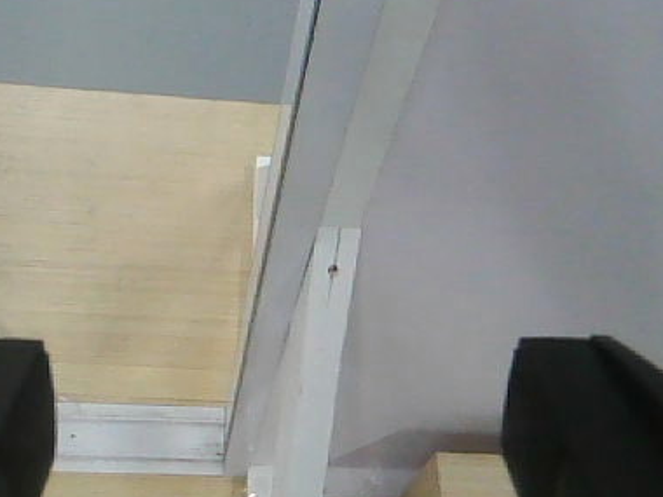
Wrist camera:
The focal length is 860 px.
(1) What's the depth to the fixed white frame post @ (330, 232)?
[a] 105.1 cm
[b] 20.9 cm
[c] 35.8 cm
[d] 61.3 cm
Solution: d
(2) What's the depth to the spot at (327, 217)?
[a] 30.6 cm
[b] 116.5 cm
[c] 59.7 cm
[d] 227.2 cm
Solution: c
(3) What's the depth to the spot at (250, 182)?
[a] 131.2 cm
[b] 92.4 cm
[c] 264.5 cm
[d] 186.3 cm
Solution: a
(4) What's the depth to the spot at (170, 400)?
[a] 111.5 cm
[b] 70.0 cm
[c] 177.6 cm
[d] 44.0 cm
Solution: a
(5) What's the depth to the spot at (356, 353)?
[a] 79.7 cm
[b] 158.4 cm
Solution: a
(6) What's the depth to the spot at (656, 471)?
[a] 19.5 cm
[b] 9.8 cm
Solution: b
